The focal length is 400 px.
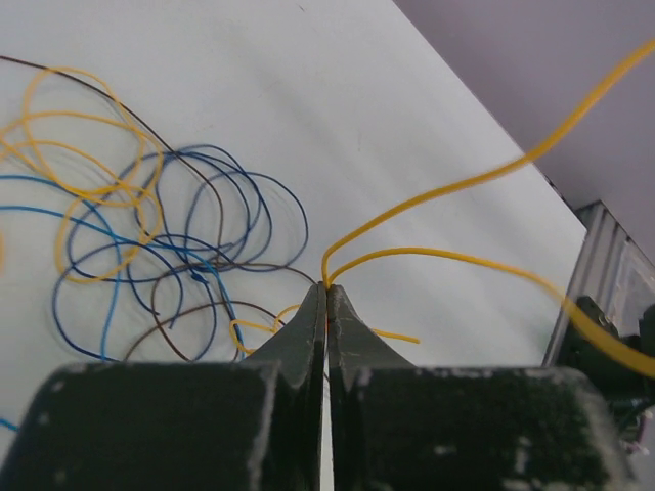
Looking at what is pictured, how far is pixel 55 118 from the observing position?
272 mm

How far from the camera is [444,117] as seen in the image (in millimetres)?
506

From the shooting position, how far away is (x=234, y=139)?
0.338 meters

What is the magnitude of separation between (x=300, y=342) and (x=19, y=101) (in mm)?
291

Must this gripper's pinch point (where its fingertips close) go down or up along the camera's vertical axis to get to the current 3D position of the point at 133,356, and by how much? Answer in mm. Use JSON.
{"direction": "down", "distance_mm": 48}

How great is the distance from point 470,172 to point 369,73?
0.170m

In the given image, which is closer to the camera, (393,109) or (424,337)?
(424,337)

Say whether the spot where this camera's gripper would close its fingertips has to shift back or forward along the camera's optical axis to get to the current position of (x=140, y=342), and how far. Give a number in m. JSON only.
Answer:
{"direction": "forward", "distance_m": 0.098}

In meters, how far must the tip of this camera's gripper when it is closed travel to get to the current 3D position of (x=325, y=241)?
0.196

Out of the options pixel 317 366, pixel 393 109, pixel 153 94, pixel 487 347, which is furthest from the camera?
pixel 393 109

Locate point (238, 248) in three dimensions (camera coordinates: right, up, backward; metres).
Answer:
(-0.070, 0.000, -0.303)

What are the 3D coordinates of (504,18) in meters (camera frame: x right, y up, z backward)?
(0.244, 0.324, -0.558)

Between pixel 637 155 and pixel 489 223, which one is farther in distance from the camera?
pixel 637 155

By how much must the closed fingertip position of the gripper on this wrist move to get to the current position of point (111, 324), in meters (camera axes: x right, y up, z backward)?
(-0.133, -0.029, -0.093)

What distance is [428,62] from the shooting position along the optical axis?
53.7 cm

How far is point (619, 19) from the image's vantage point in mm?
492

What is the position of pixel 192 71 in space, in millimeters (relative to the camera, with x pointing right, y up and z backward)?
(-119, 153, -343)

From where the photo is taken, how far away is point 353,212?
37.2cm

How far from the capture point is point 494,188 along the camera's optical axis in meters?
0.502

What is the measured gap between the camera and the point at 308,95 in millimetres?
401

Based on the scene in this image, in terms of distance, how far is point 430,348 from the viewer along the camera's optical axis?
1.176 feet

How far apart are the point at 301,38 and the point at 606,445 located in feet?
1.535

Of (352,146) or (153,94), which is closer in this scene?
(153,94)

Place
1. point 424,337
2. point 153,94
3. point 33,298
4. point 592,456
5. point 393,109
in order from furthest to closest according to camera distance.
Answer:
1. point 393,109
2. point 424,337
3. point 153,94
4. point 33,298
5. point 592,456

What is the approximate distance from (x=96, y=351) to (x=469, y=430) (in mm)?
256

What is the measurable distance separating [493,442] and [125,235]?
279 millimetres

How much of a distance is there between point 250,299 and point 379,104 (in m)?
0.278
